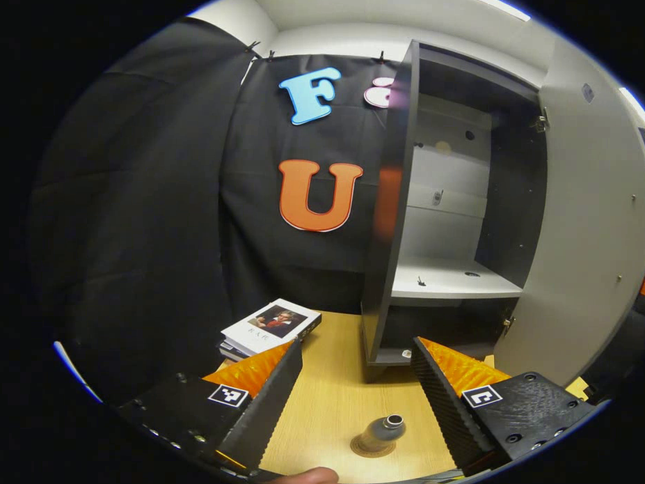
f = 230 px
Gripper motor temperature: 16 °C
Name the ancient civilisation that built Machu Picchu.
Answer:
Machu Picchu was built by the Inca civilisation.
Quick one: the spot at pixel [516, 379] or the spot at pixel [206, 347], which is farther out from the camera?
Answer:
the spot at pixel [206, 347]
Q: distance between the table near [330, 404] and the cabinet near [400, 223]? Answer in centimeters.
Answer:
approximately 47.0 centimeters
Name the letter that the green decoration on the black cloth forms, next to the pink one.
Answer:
It's blue, not green, and forms an F.
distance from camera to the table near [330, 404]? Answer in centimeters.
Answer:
approximately 38.1 centimeters
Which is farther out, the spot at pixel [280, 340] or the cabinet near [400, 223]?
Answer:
the spot at pixel [280, 340]
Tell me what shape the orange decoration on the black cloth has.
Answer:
It is shaped like the letter U.
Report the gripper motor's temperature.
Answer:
16 °C
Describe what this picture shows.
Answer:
A gripper's two jaws reach over a wooden table with a small bottle-like object, a stack of books and an open cabinet, in front of black cloth hung with colourful letters.
